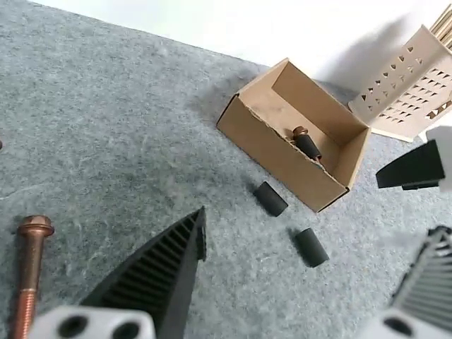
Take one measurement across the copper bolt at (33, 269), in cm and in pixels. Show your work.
Actual span ≈ 6.1 cm
Edges: (32, 321), (36, 215)
Span in the image = sqrt((36 - 32)^2 + (321 - 215)^2) = 106 px
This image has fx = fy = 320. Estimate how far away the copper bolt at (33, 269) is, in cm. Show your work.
Depth = focal length * actual span / span in the image = 320 * 6.1 / 106 = 18.4 cm
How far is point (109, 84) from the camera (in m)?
0.32
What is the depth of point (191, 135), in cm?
33.0
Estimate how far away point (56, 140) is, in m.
0.26
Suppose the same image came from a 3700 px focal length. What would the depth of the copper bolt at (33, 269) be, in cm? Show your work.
Depth = focal length * actual span / span in the image = 3700 * 6.1 / 106 = 212.9 cm
